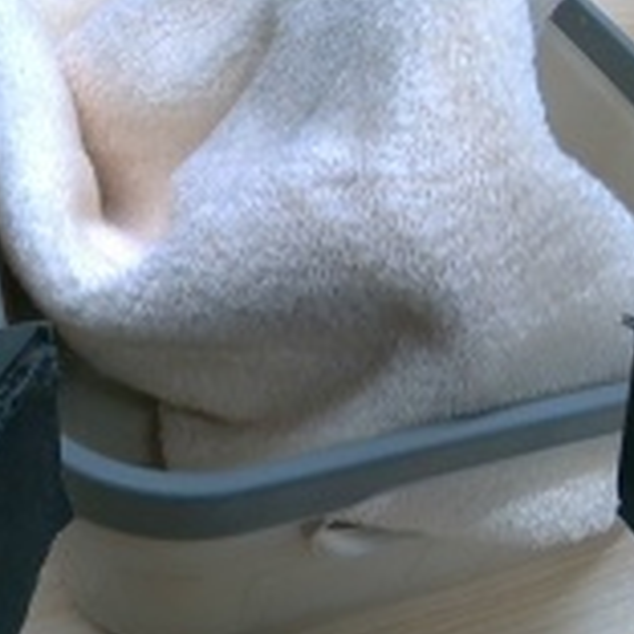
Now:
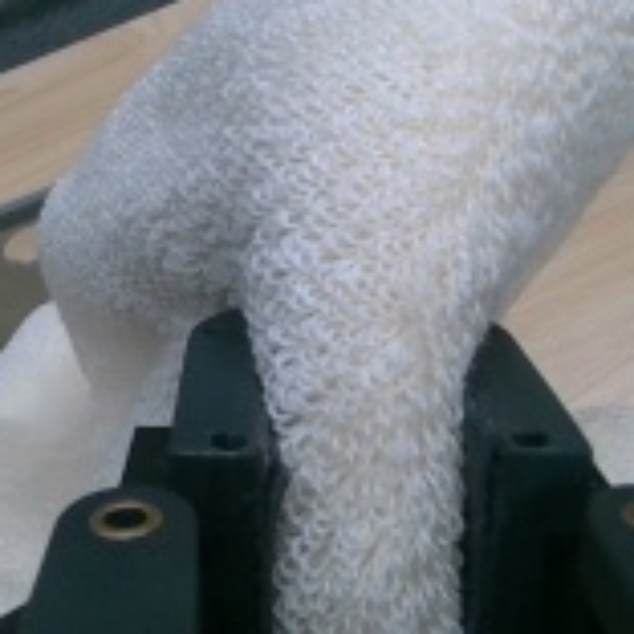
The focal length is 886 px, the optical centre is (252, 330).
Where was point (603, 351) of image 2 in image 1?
out of view
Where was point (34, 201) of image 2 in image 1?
out of view
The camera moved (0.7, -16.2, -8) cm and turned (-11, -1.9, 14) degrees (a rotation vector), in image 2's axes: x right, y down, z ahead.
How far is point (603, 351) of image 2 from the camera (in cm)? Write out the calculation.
Match in image 1: out of view, so can't triangulate
Estimated depth ≈ 40.9 cm
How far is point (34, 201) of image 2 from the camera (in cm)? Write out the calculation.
Match in image 1: out of view, so can't triangulate
Estimated depth ≈ 35.8 cm
